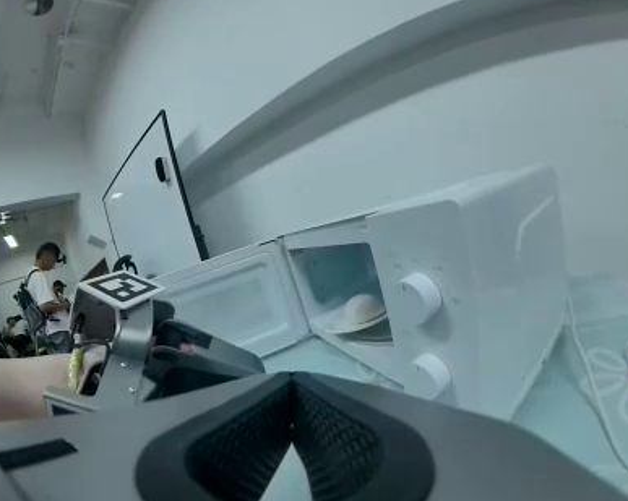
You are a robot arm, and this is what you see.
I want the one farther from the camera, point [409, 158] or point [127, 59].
Point [127, 59].
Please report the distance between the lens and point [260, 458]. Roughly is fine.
7 centimeters.
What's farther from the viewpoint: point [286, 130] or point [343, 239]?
Point [286, 130].
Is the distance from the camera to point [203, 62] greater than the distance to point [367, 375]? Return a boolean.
True
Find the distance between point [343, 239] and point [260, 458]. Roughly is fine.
28 centimeters.
